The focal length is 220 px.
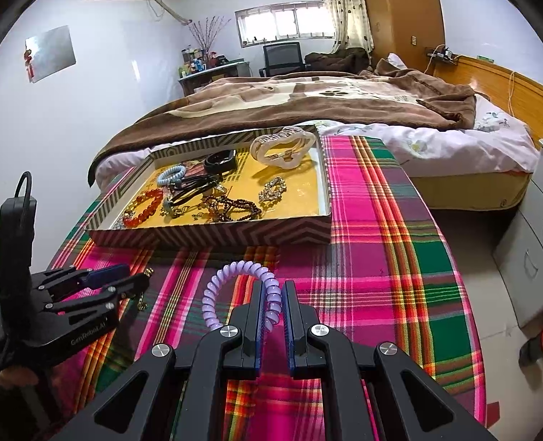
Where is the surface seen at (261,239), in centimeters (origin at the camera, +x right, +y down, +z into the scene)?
(-0.9, 1.7, 20.0)

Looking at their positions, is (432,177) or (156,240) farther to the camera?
(432,177)

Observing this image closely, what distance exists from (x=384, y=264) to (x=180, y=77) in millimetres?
2808

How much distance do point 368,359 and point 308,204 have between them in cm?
19.0

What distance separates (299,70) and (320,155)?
249.7 cm

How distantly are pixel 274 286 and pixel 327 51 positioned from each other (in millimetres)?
2819

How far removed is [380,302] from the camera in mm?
146

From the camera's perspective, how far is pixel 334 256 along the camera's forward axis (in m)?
0.186

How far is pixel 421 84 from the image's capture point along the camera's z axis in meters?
0.956

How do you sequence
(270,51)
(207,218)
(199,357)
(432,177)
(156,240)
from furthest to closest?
(270,51)
(432,177)
(207,218)
(156,240)
(199,357)

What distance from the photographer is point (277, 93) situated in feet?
3.110

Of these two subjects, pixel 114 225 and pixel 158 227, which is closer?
pixel 158 227

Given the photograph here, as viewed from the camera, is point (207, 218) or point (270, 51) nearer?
point (207, 218)

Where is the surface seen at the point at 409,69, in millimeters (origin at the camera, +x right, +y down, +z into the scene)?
(1054, -1191, 1159)

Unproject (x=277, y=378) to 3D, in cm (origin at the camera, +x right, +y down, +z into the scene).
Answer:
(0.4, 10.3, 11.8)

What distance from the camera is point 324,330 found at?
3.05 inches

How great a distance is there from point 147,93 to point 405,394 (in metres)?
2.338

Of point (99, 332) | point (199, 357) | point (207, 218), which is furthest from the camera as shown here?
point (207, 218)

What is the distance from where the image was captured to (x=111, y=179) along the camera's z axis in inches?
26.64

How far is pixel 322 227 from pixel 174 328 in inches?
5.94

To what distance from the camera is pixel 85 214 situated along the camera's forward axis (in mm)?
343

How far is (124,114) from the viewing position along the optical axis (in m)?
1.375

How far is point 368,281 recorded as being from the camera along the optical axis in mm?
162
